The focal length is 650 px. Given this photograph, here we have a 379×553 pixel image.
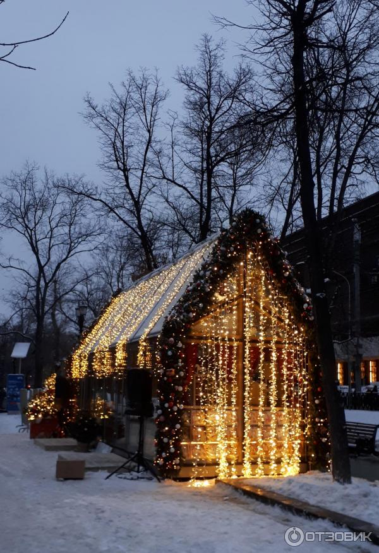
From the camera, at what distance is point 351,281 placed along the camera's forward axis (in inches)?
1587

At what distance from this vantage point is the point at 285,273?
1177cm

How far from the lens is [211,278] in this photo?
11242 mm

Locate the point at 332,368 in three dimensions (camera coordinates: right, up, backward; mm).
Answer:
(2174, -1406, -9922)

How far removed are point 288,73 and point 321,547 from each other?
25.1 ft

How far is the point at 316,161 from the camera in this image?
1705 cm

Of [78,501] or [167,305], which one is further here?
[167,305]

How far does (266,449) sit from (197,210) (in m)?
14.8

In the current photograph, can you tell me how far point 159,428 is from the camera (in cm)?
1041

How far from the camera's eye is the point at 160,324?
11.5 m

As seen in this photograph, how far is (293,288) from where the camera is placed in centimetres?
1180

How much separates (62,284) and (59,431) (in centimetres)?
3455

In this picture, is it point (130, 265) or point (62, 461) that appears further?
point (130, 265)

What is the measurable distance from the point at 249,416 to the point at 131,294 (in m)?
6.58

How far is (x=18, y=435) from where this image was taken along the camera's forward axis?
63.6 feet

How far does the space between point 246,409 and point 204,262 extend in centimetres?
269

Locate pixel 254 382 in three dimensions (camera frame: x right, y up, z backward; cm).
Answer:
(119, -192, -1187)

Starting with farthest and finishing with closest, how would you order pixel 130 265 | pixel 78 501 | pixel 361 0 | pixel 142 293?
1. pixel 130 265
2. pixel 142 293
3. pixel 361 0
4. pixel 78 501

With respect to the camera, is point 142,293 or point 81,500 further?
point 142,293

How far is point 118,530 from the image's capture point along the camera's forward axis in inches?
281

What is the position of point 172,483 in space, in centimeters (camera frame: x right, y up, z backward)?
(-27, -328, -1035)

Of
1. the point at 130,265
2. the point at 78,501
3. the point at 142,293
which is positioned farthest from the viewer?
the point at 130,265

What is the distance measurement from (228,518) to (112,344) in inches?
268
